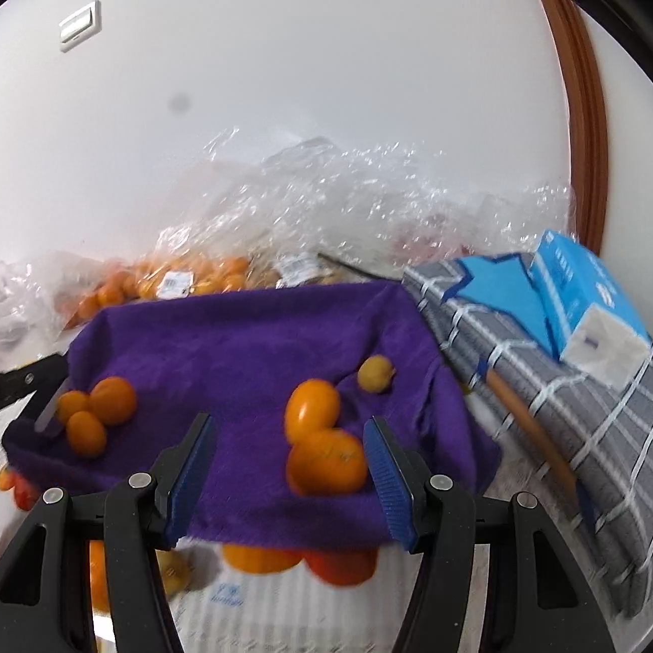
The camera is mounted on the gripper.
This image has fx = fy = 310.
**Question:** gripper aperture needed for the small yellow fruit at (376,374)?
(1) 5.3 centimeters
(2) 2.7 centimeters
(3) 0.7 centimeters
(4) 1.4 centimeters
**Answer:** (2)

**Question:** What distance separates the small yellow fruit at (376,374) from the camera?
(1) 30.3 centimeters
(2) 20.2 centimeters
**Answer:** (2)

